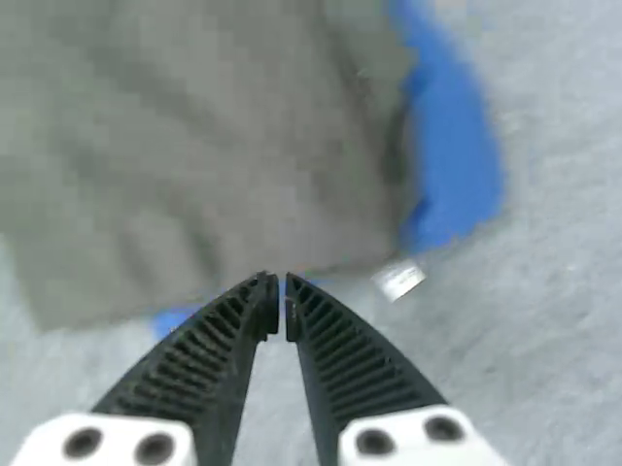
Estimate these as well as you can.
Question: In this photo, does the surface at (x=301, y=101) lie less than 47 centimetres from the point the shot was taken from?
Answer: Yes.

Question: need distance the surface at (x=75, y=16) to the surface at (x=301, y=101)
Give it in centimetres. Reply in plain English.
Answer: Measured point to point, the surface at (x=75, y=16) and the surface at (x=301, y=101) are 10.1 centimetres apart.

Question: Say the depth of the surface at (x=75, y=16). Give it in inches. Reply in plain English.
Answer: The surface at (x=75, y=16) is at a depth of 7.3 inches.

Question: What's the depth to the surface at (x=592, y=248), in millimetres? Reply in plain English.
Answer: Relative to the camera, the surface at (x=592, y=248) sits at a depth of 219 millimetres.

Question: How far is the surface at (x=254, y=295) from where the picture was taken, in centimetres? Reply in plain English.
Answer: In camera coordinates, the surface at (x=254, y=295) has a depth of 12.0 centimetres.

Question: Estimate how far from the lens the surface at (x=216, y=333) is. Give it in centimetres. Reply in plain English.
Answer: Measured from the camera, the surface at (x=216, y=333) is 10.2 centimetres away.

